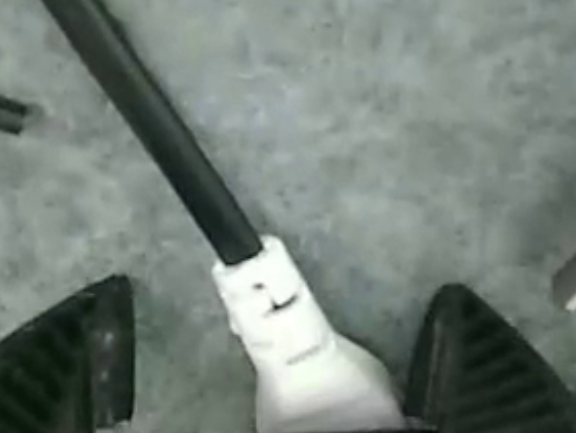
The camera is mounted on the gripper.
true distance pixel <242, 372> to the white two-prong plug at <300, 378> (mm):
15
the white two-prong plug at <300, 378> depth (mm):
113
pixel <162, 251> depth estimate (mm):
115
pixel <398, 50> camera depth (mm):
105
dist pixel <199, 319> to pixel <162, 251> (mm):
11
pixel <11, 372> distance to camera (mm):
102
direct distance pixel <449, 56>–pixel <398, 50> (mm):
6
